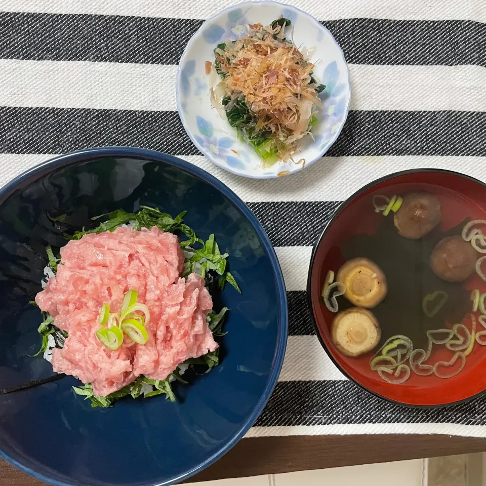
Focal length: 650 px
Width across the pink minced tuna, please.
Around 0.081m
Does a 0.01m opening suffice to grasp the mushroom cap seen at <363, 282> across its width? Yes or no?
No
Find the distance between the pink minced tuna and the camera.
Around 0.305m
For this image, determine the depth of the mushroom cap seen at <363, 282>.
Around 0.353m
